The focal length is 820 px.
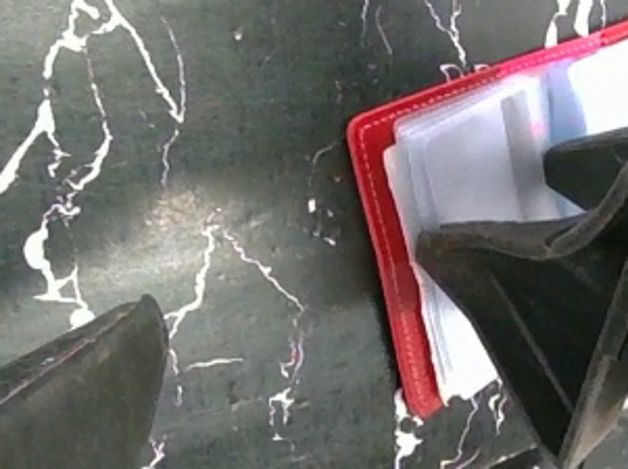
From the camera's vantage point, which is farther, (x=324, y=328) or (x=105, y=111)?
(x=324, y=328)

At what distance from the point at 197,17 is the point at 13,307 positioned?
8.5 centimetres

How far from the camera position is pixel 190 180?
0.220 m

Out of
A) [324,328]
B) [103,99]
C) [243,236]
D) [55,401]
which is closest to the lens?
[55,401]

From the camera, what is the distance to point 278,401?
0.252 meters

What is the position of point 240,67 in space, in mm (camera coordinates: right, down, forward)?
(-19, -44, 218)

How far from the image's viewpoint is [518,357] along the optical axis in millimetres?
217

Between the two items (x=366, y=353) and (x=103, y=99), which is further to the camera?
(x=366, y=353)

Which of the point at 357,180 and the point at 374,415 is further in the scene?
the point at 374,415

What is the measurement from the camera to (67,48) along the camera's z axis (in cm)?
19.8

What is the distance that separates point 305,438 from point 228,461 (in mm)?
26

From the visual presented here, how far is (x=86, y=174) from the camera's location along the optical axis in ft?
0.682

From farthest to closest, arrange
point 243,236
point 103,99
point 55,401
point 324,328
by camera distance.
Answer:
point 324,328 > point 243,236 > point 103,99 > point 55,401

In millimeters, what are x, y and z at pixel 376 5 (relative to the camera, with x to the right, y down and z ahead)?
(18, -65, 231)

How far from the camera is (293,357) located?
250mm

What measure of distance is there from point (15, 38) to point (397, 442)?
6.79 inches

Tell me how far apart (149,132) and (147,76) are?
0.046 ft

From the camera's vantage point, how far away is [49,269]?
0.210 meters

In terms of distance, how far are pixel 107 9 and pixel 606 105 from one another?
0.547 ft

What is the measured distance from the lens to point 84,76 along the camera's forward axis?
0.202 meters

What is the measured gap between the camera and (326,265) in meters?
0.246

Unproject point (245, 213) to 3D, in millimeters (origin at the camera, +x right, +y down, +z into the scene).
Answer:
(-18, -6, 230)

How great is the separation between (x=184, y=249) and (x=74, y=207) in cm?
3.1
